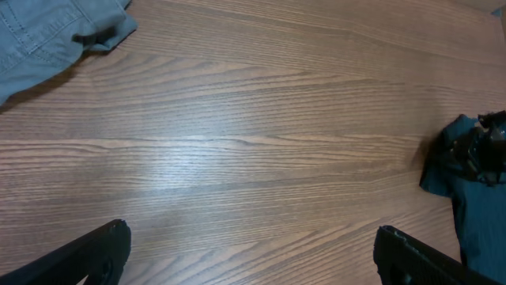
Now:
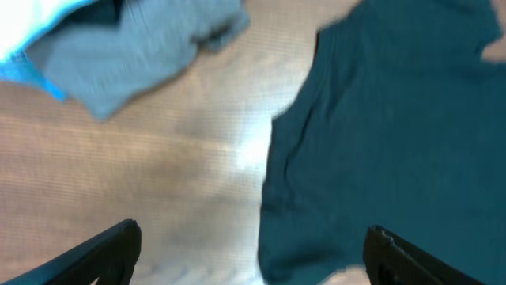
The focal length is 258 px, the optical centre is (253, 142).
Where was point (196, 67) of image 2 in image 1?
[84, 70]
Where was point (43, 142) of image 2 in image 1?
out of view
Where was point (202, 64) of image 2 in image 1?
[91, 66]
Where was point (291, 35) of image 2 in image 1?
[178, 38]
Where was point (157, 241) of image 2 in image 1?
hidden
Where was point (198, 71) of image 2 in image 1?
[87, 73]
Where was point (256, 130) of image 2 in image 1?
[156, 124]
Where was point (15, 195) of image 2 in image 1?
out of view
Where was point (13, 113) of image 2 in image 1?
out of view
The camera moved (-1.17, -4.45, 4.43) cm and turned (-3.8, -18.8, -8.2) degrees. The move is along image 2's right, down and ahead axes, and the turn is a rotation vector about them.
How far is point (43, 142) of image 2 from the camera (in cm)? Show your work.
Match in image 1: out of view, so can't triangulate
Depth ≈ 31.1 cm
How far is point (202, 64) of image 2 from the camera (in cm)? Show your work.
Match in image 1: (91, 66)
Lens distortion: small
Corrected for the turn = (91, 66) rotated by (3.8, 18.8, 8.2) degrees = (201, 43)
Shift in y = 43 − 64 = -21 px
Pixels from centre = 43 − 142 = -99 px
Depth = (focal length × move down − pixels from centre × move ahead) ÷ shift = (258 × (-4.45) − (-99) × 4.43) ÷ (-21) = (-1148.1 − (-438.57)) ÷ (-21) = -709.53 ÷ (-21) = 33.8 cm
